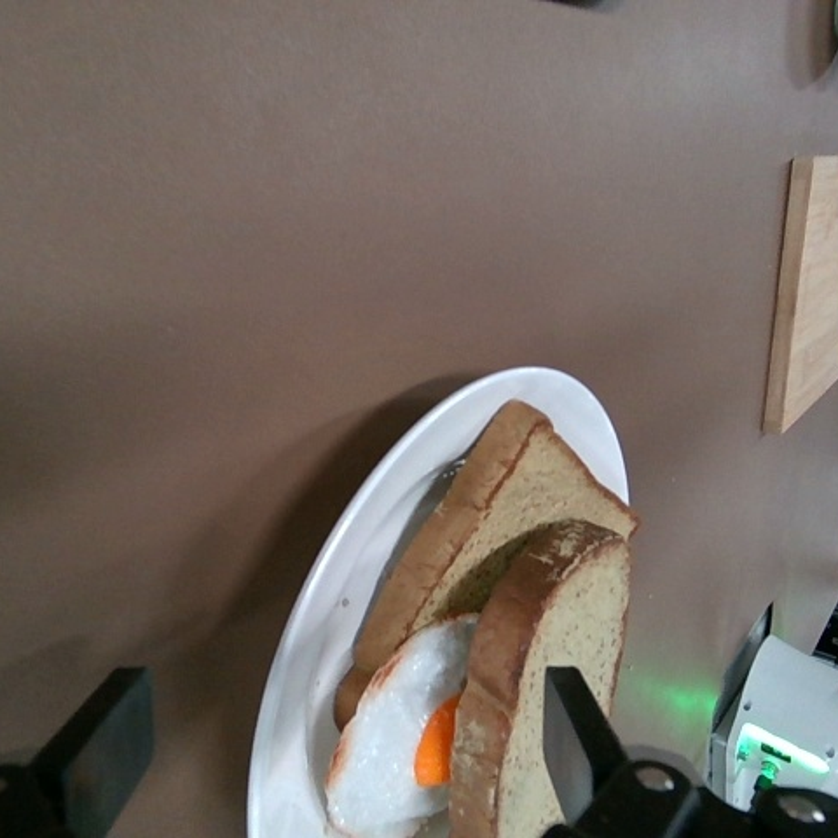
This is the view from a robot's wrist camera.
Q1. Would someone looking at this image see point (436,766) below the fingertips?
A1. Yes.

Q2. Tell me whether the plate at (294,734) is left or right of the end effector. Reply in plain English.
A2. Compared with the jaws, the plate at (294,734) is off to the left.

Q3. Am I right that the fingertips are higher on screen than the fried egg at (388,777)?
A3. Yes.

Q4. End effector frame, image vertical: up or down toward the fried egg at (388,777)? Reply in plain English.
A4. In my own camera frame, to point at the fried egg at (388,777) I have to go down.

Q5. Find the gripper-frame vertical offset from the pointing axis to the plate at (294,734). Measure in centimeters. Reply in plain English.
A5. Seen from the wrist camera, the plate at (294,734) sits off the gripper axis vertically, at 3.1 centimetres down.

